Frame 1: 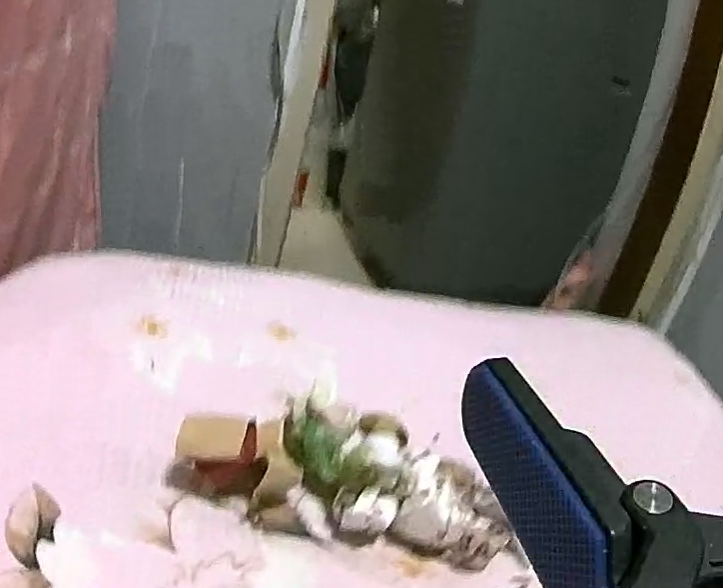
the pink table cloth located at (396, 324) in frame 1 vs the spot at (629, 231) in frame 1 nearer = the pink table cloth located at (396, 324) in frame 1
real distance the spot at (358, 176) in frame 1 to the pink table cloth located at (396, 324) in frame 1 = 123.2 cm
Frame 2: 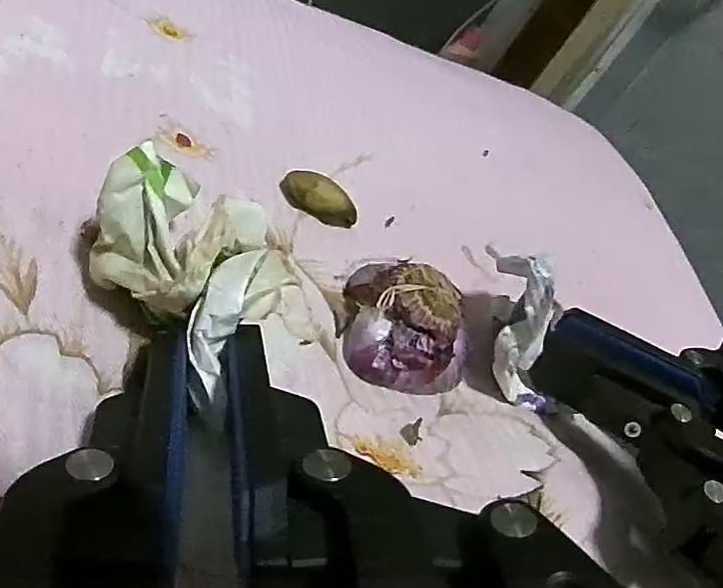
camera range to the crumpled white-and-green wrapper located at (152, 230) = 11.1 cm
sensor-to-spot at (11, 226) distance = 10.9 cm
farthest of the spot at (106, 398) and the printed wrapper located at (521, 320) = the printed wrapper located at (521, 320)
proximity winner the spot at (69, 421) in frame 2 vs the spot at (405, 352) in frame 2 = the spot at (69, 421) in frame 2
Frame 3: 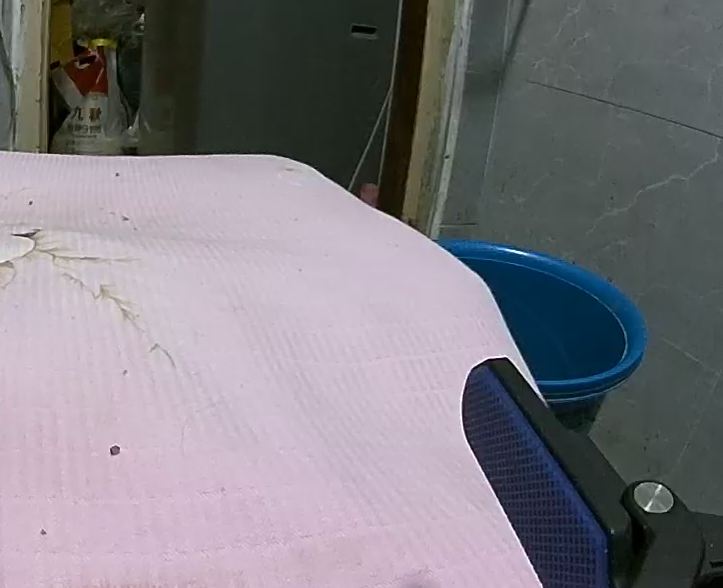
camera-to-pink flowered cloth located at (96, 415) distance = 17.5 cm
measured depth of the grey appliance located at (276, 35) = 123.2 cm
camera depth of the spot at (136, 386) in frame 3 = 19.1 cm
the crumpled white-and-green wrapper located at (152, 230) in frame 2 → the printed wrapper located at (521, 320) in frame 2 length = 10.6 cm
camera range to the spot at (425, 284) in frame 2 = 16.2 cm
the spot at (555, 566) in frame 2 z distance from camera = 7.1 cm
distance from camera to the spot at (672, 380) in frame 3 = 83.5 cm
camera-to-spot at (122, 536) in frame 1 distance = 17.7 cm
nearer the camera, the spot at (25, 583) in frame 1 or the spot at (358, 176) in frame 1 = the spot at (25, 583) in frame 1
